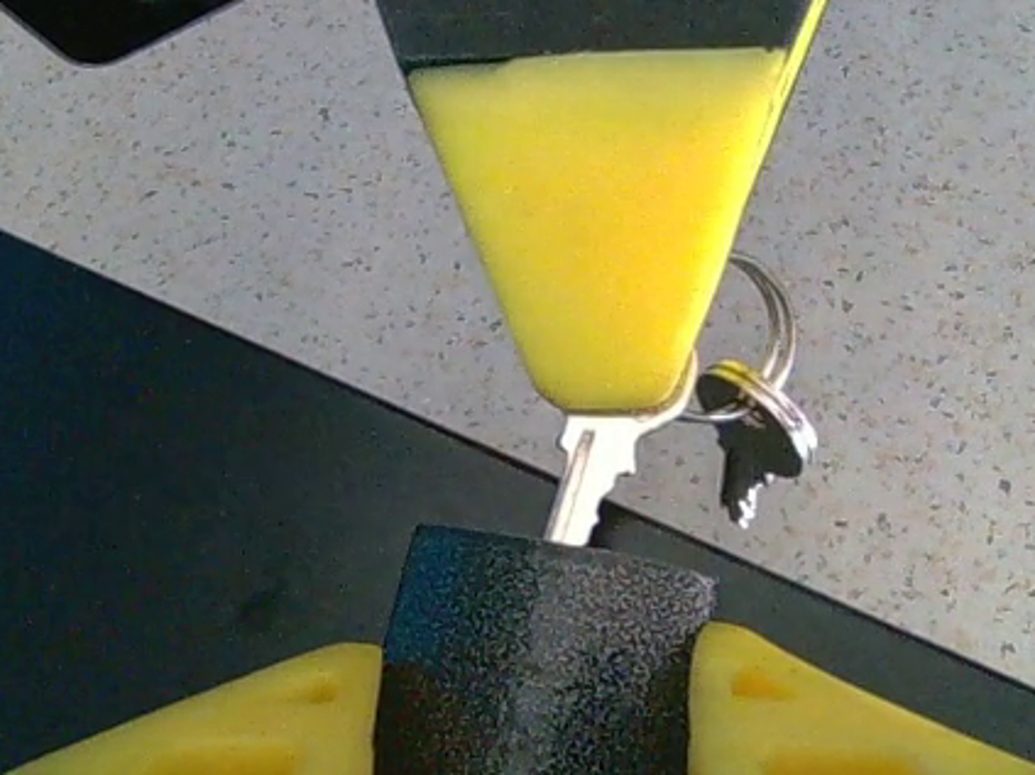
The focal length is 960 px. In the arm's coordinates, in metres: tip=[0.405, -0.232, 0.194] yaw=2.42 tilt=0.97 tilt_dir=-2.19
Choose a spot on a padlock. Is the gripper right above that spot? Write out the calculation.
Padlock: at (539, 705)
Spot straight below the gripper: (526, 698)
Offset right in the image: about 0.003 m
Offset up in the image: about -0.002 m
Image right, in the arm's axes = (cos(yaw), sin(yaw)) = (cos(2.42), sin(2.42)) = (-0.751, 0.661)
Image up, in the arm's axes = (-sin(yaw), cos(yaw)) = (-0.661, -0.751)
Move = offset right * image right + offset up * image up = 0.003 * (-0.751, 0.661) + (-0.002) * (-0.661, -0.751) = (-0.001, 0.003) m
Target = tip + move = (0.405, -0.232) + (-0.001, 0.003) = (0.404, -0.229) m
Length of the move = sqrt((-0.001)^2 + 0.003^2) = 0.003 m
Lined up (within 0.02 m)? 0.003 < 0.02, so yes
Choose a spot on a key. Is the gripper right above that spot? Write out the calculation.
Key: at (588, 470)
Spot straight below the gripper: (526, 698)
Offset right in the image: about 0.007 m
Offset up in the image: about 0.024 m
Image right, in the arm's axes = (cos(yaw), sin(yaw)) = (cos(2.42), sin(2.42)) = (-0.751, 0.661)
Image up, in the arm's axes = (-sin(yaw), cos(yaw)) = (-0.661, -0.751)
Move = offset right * image right + offset up * image up = 0.007 * (-0.751, 0.661) + 0.024 * (-0.661, -0.751) = (-0.021, -0.013) m
Target = tip + move = (0.405, -0.232) + (-0.021, -0.013) = (0.384, -0.245) m
Length of the move = sqrt((-0.021)^2 + (-0.013)^2) = 0.025 m
Lined up (within 0.02 m)? 0.025 >= 0.02, so no
